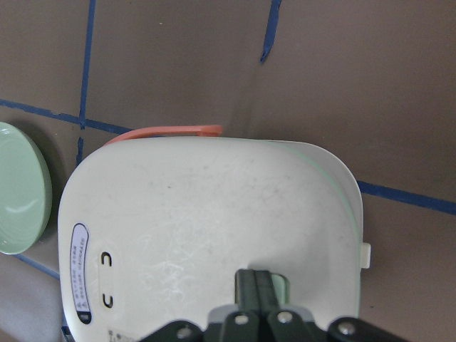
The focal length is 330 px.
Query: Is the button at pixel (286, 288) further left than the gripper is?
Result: no
